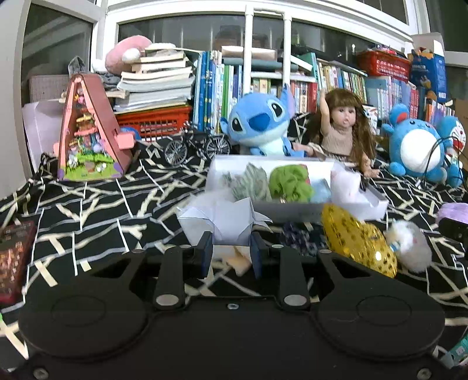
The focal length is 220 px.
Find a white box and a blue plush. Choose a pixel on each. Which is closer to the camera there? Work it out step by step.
White box: pixel (371, 206), depth ≈ 28.9 cm
Blue plush: pixel (257, 124), depth ≈ 45.7 cm
Depths: 28.9 < 45.7
Answer: white box
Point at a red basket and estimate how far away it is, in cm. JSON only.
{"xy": [377, 63], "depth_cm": 57.5}
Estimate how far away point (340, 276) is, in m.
0.07
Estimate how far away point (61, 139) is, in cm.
37.1
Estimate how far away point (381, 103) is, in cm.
58.7
